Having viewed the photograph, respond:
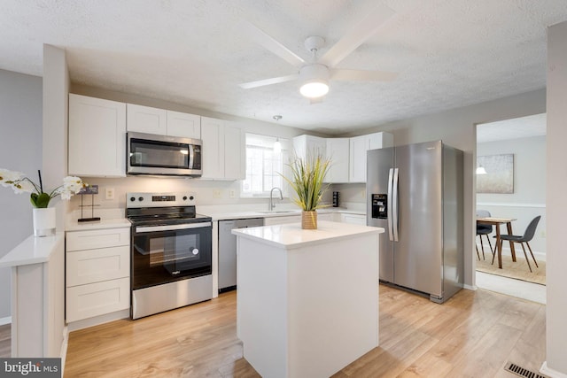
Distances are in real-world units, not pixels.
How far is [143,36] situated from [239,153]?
1.83m

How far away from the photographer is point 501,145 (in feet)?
18.0

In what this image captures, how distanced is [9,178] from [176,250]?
1469 mm

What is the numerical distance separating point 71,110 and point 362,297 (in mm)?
3029

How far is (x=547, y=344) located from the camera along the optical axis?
1828 mm

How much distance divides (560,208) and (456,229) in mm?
1615

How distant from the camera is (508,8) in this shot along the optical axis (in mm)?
1619

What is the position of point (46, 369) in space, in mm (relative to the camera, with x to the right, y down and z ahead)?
(-1277, 974, 1434)

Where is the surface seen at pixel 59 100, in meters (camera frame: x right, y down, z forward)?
(-1.76, -0.70, 2.10)

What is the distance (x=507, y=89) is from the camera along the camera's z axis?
2926 mm

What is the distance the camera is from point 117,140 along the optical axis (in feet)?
8.93

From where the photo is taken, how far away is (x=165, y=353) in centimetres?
203

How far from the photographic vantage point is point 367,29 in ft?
4.35

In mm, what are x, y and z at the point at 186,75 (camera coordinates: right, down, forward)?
(-937, -1096, 2570)

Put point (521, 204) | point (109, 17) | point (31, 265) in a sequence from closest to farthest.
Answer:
point (31, 265)
point (109, 17)
point (521, 204)

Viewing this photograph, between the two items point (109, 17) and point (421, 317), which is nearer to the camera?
point (109, 17)

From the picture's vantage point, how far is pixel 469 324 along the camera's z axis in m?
2.49

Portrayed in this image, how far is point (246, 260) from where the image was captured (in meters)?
1.88

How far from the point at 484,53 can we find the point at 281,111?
2.28 meters

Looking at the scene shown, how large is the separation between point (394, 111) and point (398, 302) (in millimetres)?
2498

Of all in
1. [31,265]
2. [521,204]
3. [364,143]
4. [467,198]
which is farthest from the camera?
[521,204]

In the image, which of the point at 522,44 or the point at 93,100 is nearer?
the point at 522,44
